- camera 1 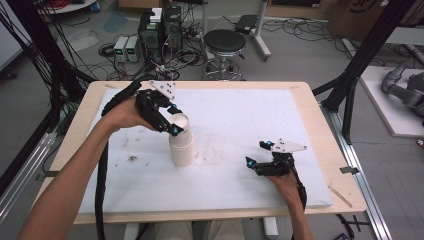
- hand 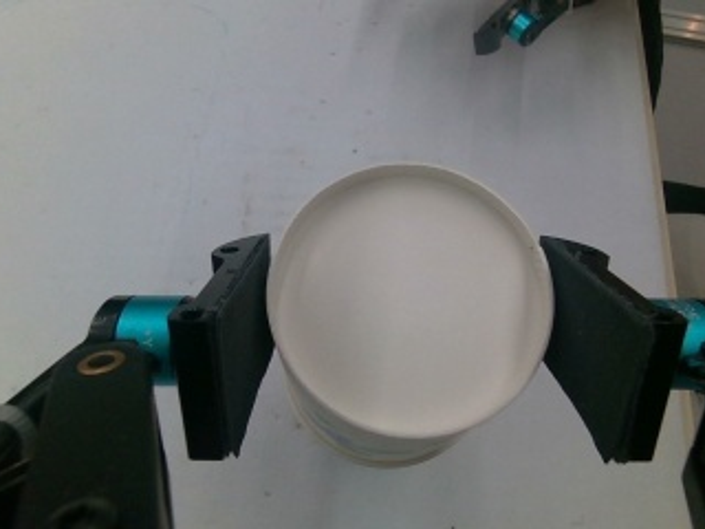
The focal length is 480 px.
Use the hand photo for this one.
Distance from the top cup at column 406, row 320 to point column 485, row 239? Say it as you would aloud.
one inch
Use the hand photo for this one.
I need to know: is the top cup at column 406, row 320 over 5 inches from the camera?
no
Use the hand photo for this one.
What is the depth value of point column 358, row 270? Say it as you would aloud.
four inches
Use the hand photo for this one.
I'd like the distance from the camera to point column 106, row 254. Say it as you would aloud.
eleven inches
